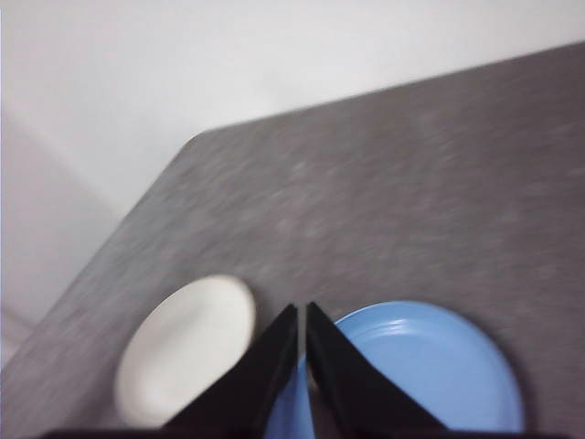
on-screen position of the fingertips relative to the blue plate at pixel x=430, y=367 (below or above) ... Above.
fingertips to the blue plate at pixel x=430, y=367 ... 296 mm.
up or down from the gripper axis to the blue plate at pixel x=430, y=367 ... Down.
